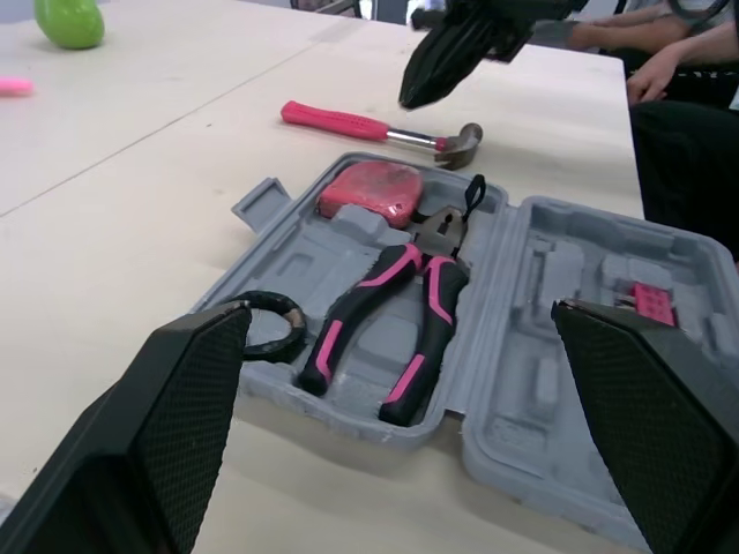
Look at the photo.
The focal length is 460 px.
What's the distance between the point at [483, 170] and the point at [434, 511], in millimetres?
275 millimetres
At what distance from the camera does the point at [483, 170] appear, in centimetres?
36.5 centimetres
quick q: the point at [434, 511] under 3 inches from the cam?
no
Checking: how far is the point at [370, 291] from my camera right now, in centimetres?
22.1 centimetres
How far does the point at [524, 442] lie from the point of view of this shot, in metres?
0.172 metres
